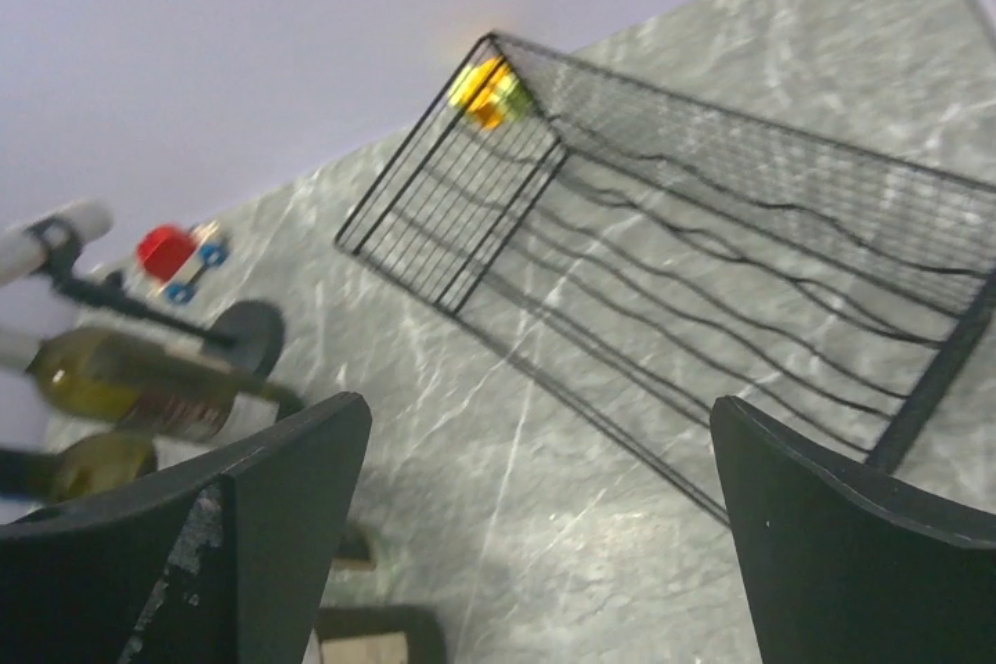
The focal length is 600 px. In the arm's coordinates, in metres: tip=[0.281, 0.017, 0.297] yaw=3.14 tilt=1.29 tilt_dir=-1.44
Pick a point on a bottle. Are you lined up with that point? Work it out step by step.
Bottle: at (114, 379)
Going straight down, the gripper lands at: (737, 511)
Offset right in the picture: about -0.409 m
Offset up in the picture: about 0.093 m
Picture right, in the arm's axes = (cos(yaw), sin(yaw)) = (cos(3.14), sin(3.14)) = (-1.000, 0.002)
Picture up, in the arm's axes = (-sin(yaw), cos(yaw)) = (-0.002, -1.000)
Move = offset right * picture right + offset up * picture up = -0.409 * (-1.000, 0.002) + 0.093 * (-0.002, -1.000) = (0.409, -0.094) m
New position = tip + move = (0.281, 0.017) + (0.409, -0.094) = (0.690, -0.077) m
Distance to move = sqrt(0.409^2 + (-0.094)^2) = 0.420 m
Lined up (within 0.02 m)? 0.420 >= 0.02, so no
